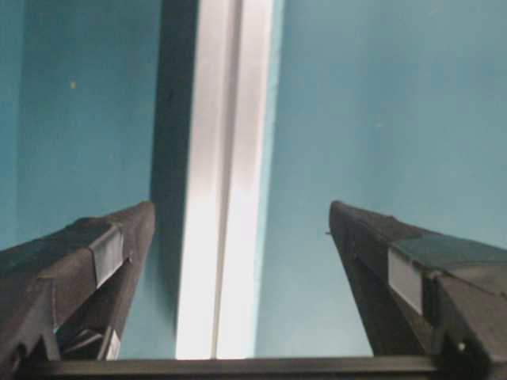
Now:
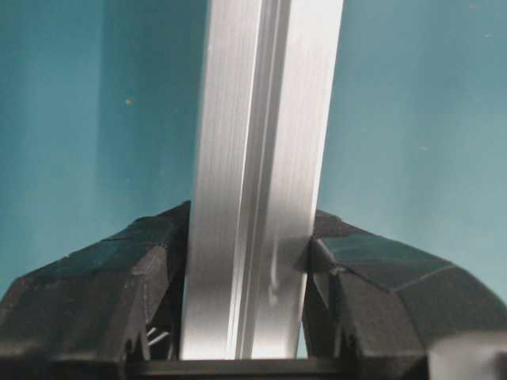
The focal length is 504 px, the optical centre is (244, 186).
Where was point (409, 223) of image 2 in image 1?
[376, 198]
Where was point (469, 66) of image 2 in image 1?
[423, 30]
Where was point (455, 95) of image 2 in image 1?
[411, 60]
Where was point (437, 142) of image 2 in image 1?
[398, 110]
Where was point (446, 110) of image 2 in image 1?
[404, 75]
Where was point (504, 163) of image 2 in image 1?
[469, 129]
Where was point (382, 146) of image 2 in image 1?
[341, 116]
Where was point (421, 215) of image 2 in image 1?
[388, 188]
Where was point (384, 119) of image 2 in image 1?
[341, 87]
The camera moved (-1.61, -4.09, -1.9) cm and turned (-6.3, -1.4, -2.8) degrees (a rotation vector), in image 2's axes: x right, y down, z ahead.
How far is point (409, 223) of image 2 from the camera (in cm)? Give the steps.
Match in image 1: (376, 198)
Lens distortion: small
Corrected for the turn = (376, 198) rotated by (6.3, 1.4, 2.8) degrees = (390, 149)
Parallax in y = 149 - 223 = -74 px
Pixels from centre = 149 - 186 = -37 px
Depth = (focal length * move down - pixels from centre * move ahead) / parallax = (504 * (-4.09) - (-37) * (-1.9)) / (-74) = (-2061.36 - 70.3) / (-74) = -2131.66 / (-74) = 28.8 cm
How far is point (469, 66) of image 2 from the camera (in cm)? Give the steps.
Match in image 1: (423, 30)
Lens distortion: small
Corrected for the turn = (423, 30) rotated by (6.3, 1.4, 2.8) degrees = (454, -25)
Parallax in y = -25 - 66 = -91 px
Pixels from centre = -25 - 186 = -211 px
Depth = (focal length * move down - pixels from centre * move ahead) / parallax = (504 * (-4.09) - (-211) * (-1.9)) / (-91) = (-2061.36 - 400.9) / (-91) = -2462.26 / (-91) = 27.1 cm
